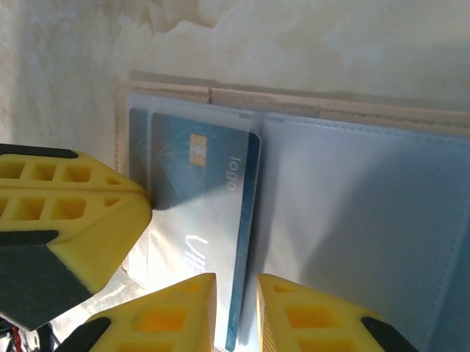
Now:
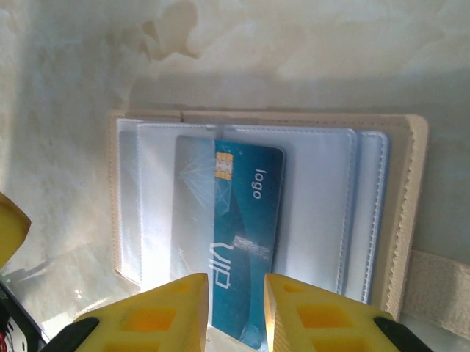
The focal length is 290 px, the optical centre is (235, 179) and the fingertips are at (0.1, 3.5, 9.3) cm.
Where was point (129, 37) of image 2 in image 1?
[129, 5]
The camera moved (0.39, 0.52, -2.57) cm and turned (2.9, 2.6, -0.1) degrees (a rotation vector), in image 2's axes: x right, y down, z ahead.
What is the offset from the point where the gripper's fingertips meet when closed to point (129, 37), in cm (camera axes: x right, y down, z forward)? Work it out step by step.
In image 1: (129, 5)
Lens distortion: small
With the camera's turn undone = (129, 5) rotated by (-2.9, -2.6, 0.1) degrees = (117, 21)
Disparity in y = 21 - 37 = -16 px
Pixels from centre = 21 - 179 = -158 px
Depth = (focal length × move down - pixels from centre × move ahead) / disparity = (290 × 0.52 - (-158) × (-2.57)) / (-16) = (150.8 - 406.06) / (-16) = -255.26 / (-16) = 16.0 cm
Right of the camera = (x - centre x) × depth / focal length = (129 - 235) × 16.0 / 290 = -5.8 cm
Down from the camera = (y - centre y) × depth / focal length = (37 - 179) × 16.0 / 290 = -7.8 cm
Offset = (right, down, depth) - fingertips = (-5.8, -7.8, 16.0) - (0.1, 3.5, 9.3) = (-5.9, -11.3, 6.7) cm
Between the fingers? no
